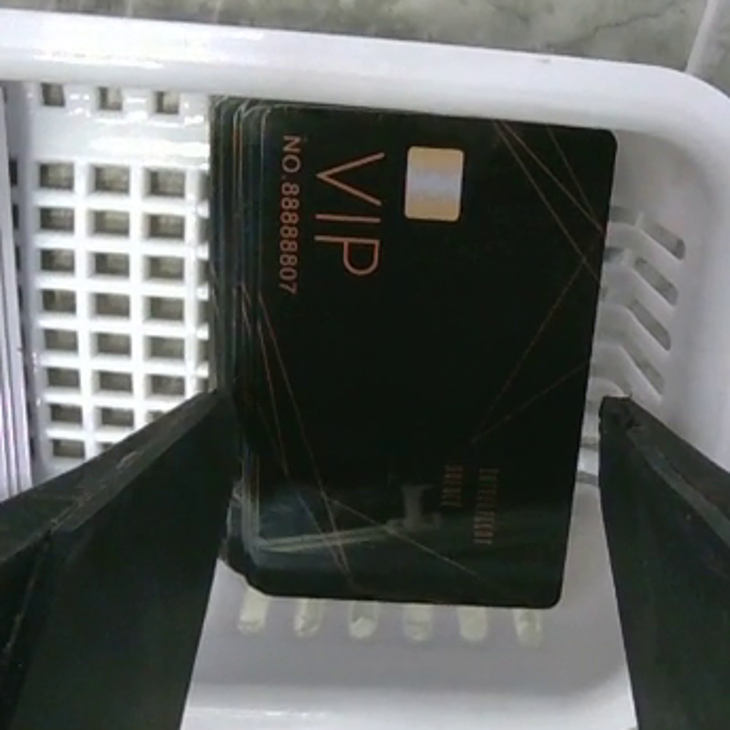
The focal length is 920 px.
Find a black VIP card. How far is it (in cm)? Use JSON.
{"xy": [406, 228], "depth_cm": 14.0}
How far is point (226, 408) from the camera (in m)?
0.143
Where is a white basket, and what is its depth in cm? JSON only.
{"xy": [319, 669], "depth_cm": 14.9}
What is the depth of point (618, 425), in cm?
13.0
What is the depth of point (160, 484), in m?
0.112
